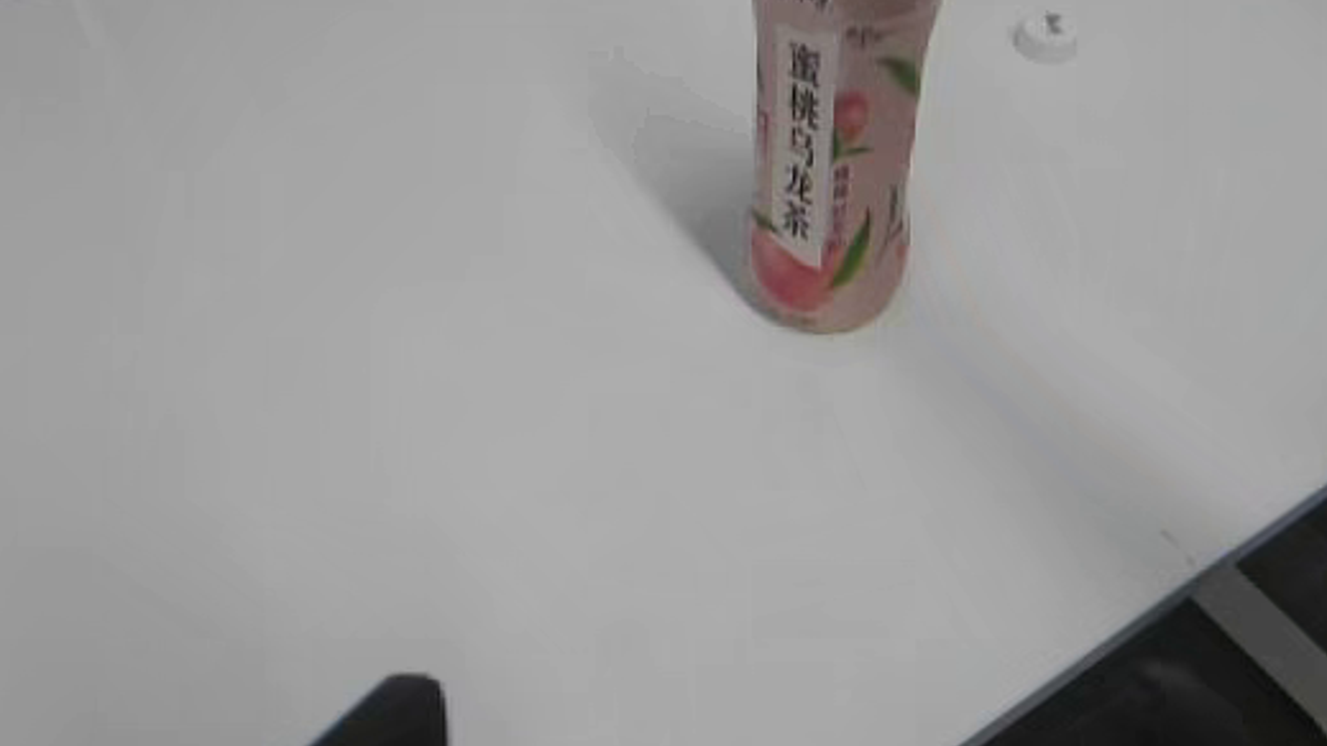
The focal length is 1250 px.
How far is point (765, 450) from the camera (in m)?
0.447
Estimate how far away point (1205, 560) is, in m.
0.419
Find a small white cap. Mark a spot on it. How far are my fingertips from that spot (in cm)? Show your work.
Where the fingertips would meet: pixel (775, 722), depth ≈ 12.0 cm
Small white cap: pixel (1049, 39), depth ≈ 58.5 cm
Ahead = object depth − fingertip depth = 58.5 − 12.0 = 46.5 cm
Right of the fingertips ≈ 13.6 cm
Down from the fingertips ≈ -19.5 cm
Distance = √(ahead² + right² + down²) = √(46.5² + 13.6² + (-19.5)²) = 52.2 cm
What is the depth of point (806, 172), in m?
0.422
